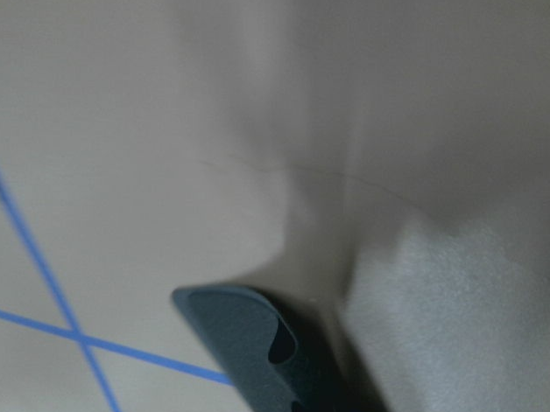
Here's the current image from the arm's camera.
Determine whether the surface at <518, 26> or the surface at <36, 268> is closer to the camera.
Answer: the surface at <518, 26>
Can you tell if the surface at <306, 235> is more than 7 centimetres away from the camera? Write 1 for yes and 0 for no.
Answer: 1
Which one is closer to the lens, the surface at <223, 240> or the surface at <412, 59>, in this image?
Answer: the surface at <412, 59>
